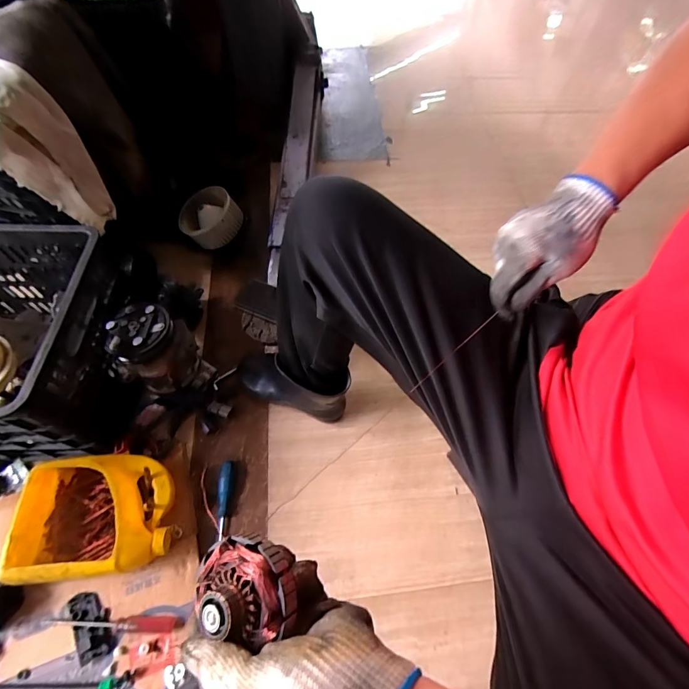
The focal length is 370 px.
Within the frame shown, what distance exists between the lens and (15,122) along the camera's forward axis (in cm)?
55.4

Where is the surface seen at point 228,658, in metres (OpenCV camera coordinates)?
(-0.067, 0.183, 0.218)

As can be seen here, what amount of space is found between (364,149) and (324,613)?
4.578 ft

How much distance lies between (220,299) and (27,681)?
2.421 feet

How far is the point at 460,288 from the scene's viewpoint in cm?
44.2

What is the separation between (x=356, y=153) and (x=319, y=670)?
55.33 inches

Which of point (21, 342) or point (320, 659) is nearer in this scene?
point (320, 659)

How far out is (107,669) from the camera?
0.58 meters

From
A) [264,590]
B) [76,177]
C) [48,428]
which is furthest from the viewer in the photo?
[76,177]

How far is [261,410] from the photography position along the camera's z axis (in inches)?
31.06

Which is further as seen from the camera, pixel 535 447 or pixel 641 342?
pixel 535 447

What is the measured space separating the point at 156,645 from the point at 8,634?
23.0cm

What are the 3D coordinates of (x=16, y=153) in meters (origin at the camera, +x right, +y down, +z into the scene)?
(-0.501, -0.293, 0.566)

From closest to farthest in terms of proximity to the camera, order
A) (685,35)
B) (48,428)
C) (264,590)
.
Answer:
(264,590)
(685,35)
(48,428)

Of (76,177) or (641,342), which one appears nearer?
(641,342)

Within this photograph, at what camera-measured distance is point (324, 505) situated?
0.70m

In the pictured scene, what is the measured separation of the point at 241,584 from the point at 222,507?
0.49 metres

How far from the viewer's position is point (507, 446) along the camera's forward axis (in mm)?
389

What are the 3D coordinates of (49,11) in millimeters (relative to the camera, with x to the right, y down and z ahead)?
(-469, -532, 583)

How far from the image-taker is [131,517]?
60.4cm

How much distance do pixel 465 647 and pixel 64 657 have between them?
631mm

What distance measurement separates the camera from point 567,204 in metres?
0.35

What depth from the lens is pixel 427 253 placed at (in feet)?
1.40
